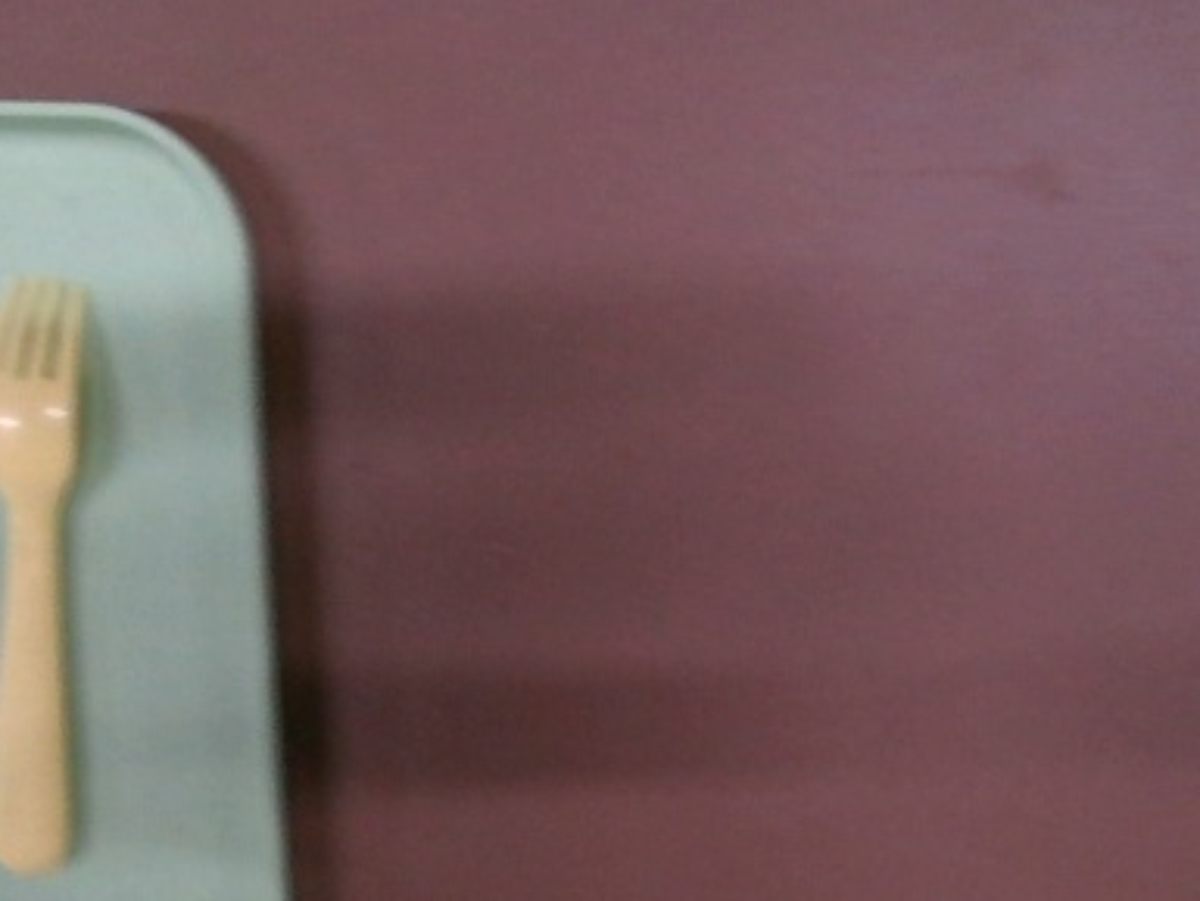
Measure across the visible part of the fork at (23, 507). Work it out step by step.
True size ≈ 15.4 cm
Endpoints: (12, 871), (30, 279)
Size in the image = √((30 - 12)² + (871 - 279)²) = 592 px
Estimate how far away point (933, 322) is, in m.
0.279
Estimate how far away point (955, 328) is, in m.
0.279
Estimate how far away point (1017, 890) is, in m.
0.315
